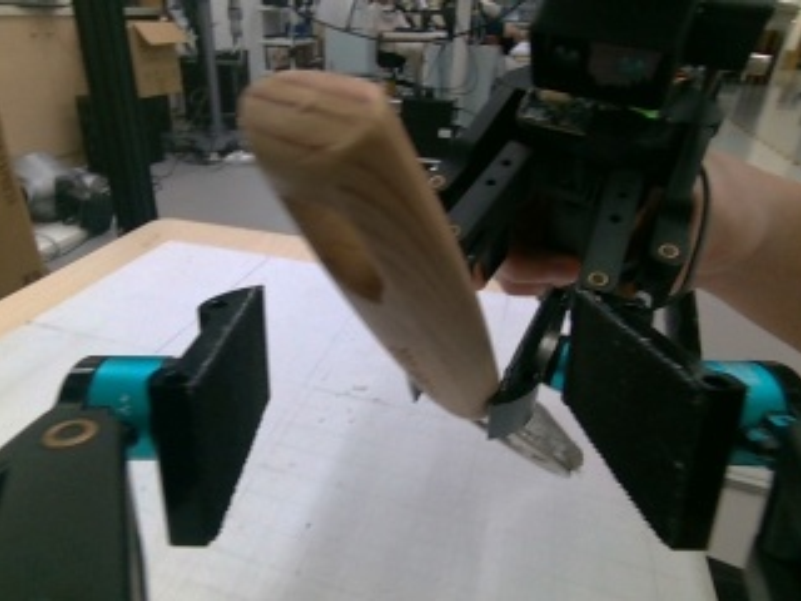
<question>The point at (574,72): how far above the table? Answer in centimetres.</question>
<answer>23.0 centimetres</answer>
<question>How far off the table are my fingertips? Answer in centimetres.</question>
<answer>18.6 centimetres</answer>
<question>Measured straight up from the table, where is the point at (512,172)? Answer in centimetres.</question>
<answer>19.8 centimetres</answer>
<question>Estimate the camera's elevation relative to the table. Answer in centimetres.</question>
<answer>24.7 centimetres</answer>
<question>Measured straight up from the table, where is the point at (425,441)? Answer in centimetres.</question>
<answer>0.0 centimetres</answer>
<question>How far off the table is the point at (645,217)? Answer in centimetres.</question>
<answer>18.4 centimetres</answer>
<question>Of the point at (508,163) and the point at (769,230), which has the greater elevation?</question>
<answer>the point at (508,163)</answer>
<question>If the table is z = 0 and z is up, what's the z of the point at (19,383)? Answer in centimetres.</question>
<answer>0.0 centimetres</answer>
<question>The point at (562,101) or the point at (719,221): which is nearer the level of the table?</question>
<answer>the point at (719,221)</answer>
